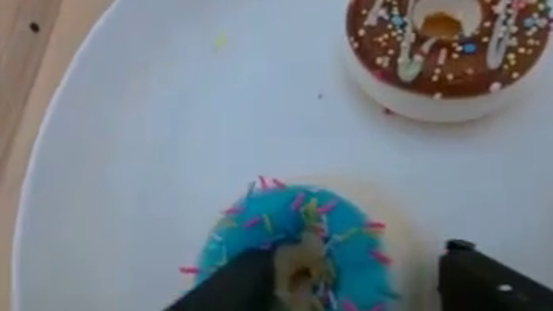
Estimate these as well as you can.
<question>Determine whether the tiny brown donut at (450,21) must move left or right to become horizontally centred in the image.</question>
<answer>Left.</answer>
<question>Compared with the tiny brown donut at (450,21), is the tiny blue donut at (333,299) further right or left in the photo?</question>
<answer>Left.</answer>
<question>If the robot picked up the tiny blue donut at (333,299) and carried it over to the tiny brown donut at (450,21), would it move up or down in the image?</question>
<answer>Up.</answer>
